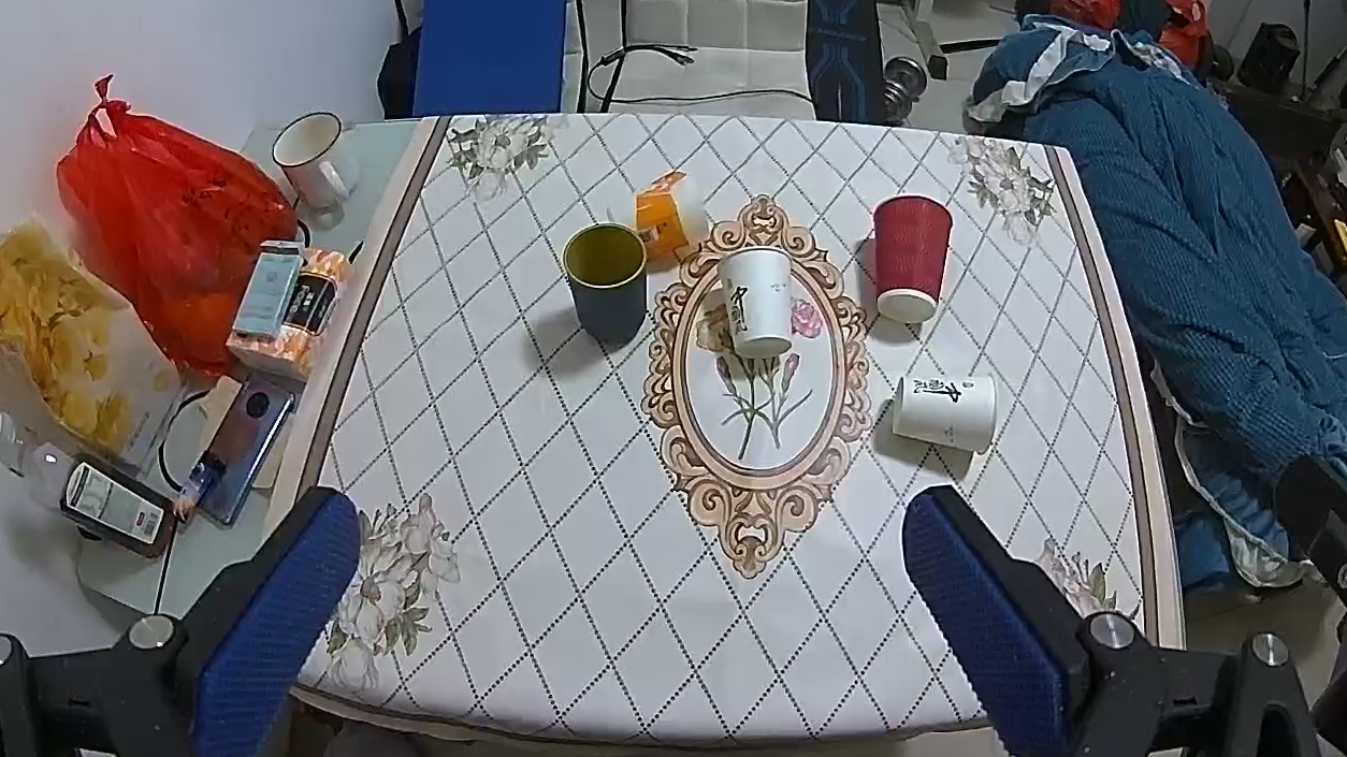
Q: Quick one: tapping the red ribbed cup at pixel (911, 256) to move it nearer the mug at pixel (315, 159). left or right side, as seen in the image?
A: right
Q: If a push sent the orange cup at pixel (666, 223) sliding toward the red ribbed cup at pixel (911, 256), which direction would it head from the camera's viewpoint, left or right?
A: right
